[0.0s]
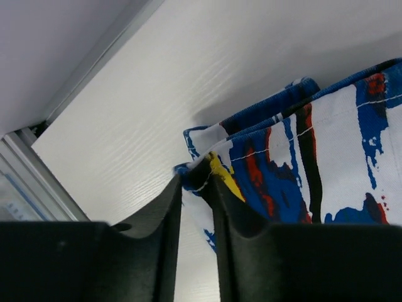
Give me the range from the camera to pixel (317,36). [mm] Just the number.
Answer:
145
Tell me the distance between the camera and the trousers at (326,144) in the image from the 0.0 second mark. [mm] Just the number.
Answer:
149
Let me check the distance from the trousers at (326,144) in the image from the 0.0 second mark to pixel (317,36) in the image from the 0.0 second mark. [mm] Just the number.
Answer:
65
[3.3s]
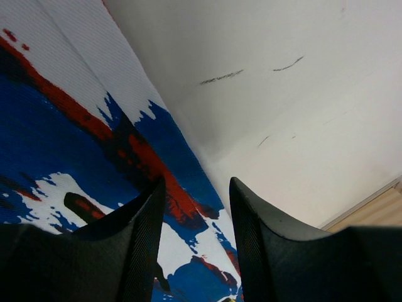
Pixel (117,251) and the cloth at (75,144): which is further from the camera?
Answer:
cloth at (75,144)
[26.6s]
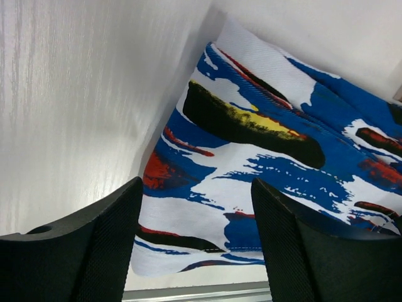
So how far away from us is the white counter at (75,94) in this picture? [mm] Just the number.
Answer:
141
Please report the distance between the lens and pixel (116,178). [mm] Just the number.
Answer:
181
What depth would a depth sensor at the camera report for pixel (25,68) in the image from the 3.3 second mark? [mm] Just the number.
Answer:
85
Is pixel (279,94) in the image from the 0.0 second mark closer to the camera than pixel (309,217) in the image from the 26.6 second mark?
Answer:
No.
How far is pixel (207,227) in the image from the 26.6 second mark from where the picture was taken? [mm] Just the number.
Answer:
225
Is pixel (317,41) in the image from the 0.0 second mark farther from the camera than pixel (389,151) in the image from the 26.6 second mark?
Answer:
No.
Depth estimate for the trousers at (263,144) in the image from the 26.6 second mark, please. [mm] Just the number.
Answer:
186
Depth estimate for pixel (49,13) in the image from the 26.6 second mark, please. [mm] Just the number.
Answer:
118
